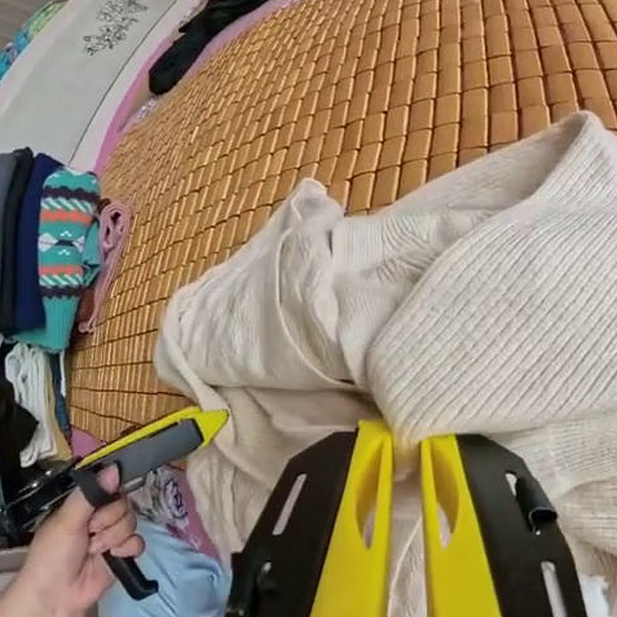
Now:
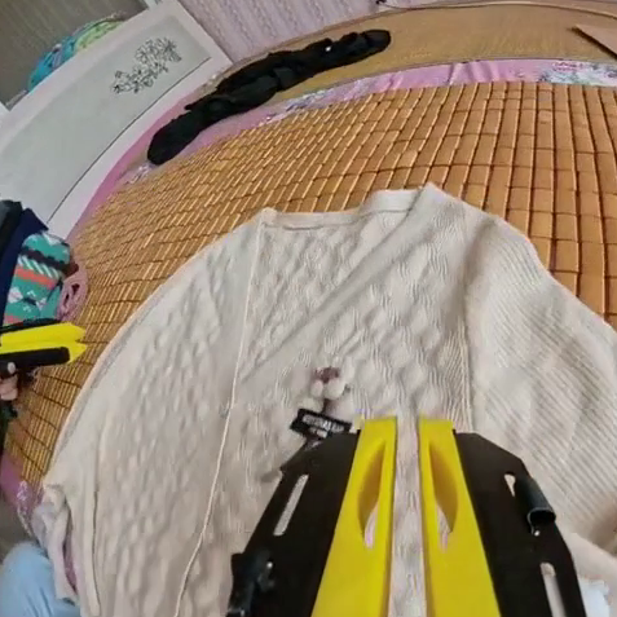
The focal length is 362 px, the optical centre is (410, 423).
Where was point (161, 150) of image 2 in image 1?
[166, 76]
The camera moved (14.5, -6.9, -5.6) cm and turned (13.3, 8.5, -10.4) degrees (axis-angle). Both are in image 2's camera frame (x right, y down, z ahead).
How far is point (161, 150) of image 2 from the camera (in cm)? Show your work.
Match in image 1: (166, 76)
Lens distortion: too large to triangulate
Depth by eye ≈ 64.4 cm
